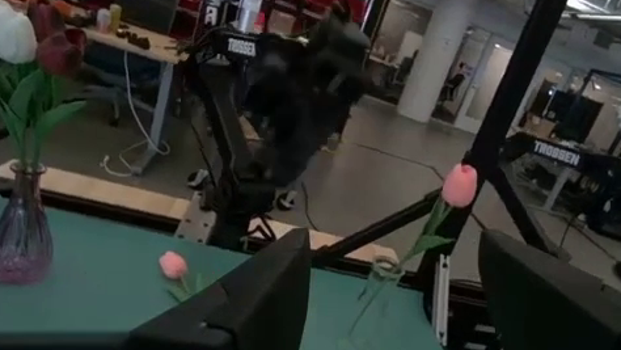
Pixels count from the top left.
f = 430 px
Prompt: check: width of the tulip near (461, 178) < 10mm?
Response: Nope.

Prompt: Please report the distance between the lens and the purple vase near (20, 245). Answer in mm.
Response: Maybe 506mm.

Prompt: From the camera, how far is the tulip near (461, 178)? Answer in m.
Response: The depth is 0.452m.

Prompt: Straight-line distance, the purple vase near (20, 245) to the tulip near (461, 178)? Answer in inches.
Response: ~20.8in

